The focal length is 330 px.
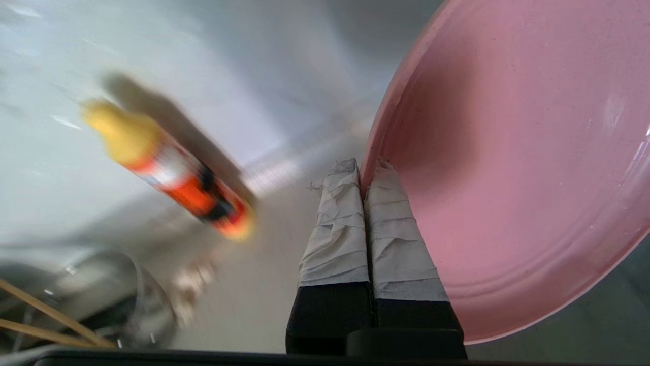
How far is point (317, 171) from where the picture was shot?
1.671 ft

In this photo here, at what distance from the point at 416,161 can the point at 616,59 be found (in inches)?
4.21

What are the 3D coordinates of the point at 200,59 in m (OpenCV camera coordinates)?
(-0.131, -0.133, 0.348)

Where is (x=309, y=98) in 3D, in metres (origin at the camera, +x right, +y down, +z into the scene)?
(-0.021, -0.114, 0.435)

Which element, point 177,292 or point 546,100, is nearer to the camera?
point 546,100

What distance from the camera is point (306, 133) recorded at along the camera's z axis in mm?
478

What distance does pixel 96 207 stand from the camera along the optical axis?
0.446 meters

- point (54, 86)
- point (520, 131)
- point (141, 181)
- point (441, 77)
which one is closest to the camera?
point (441, 77)

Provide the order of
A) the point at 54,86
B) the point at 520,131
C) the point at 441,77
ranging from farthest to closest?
1. the point at 54,86
2. the point at 520,131
3. the point at 441,77

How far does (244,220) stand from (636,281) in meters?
0.566

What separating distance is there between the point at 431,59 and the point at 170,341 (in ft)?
1.556

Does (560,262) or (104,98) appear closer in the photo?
(560,262)

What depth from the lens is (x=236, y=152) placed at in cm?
45.6

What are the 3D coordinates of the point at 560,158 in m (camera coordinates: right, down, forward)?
(0.126, -0.015, 0.177)

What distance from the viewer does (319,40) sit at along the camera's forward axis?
1.247 feet

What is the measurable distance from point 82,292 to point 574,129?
0.662 meters

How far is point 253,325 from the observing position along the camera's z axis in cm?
41.5

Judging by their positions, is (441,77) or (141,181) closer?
(441,77)

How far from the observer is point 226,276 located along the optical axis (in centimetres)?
46.5

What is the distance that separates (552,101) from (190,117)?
35.9cm

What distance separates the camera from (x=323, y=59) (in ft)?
1.312

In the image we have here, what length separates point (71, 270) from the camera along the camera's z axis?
20.09 inches

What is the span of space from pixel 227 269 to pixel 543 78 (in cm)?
43.4
